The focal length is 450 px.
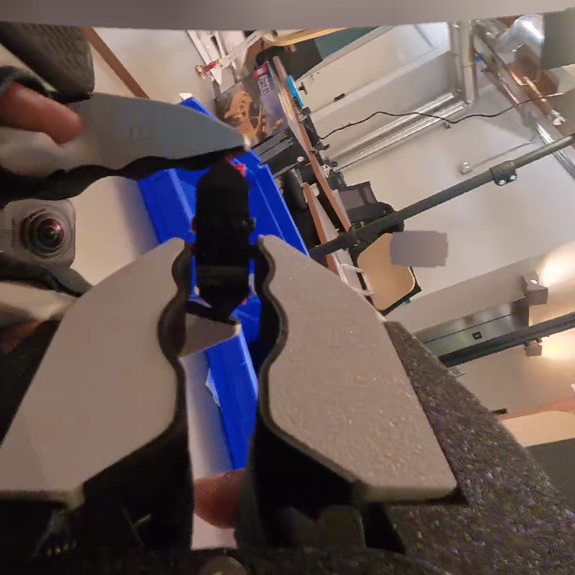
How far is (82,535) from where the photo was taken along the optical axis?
0.192ft

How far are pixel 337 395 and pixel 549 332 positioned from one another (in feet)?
5.79

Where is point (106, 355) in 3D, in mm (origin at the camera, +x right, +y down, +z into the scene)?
(-35, 13, 82)

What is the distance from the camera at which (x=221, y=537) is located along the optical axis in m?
0.41

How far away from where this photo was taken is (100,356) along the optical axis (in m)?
0.08

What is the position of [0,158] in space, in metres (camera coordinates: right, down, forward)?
(-0.082, -0.036, 0.117)

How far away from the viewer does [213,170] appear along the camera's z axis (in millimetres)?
127

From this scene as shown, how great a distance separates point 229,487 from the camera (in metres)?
0.29

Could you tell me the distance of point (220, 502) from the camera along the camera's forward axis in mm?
306

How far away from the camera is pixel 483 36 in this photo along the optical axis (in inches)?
206.70

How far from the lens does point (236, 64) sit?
1.13 meters

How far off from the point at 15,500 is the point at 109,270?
0.36 metres

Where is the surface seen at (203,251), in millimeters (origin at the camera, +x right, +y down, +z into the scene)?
(-25, -10, 128)

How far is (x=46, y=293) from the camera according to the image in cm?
12.8

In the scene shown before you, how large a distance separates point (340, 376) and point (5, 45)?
1.425ft

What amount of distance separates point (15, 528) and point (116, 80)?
61.9cm
